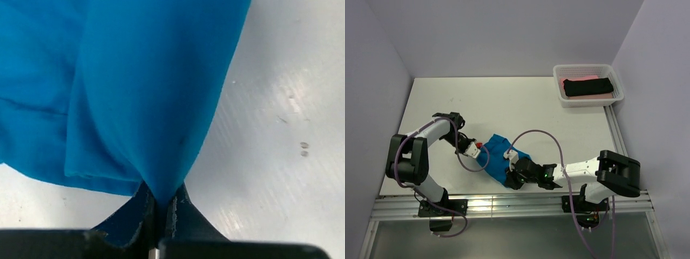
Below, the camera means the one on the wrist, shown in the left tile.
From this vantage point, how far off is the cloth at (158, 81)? ~13.6 centimeters
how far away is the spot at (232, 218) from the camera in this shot ~18.1 centimeters
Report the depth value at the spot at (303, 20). ~16.5 centimeters
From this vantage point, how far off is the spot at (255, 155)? ~17.6 centimeters
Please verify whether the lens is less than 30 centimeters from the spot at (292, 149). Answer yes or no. yes
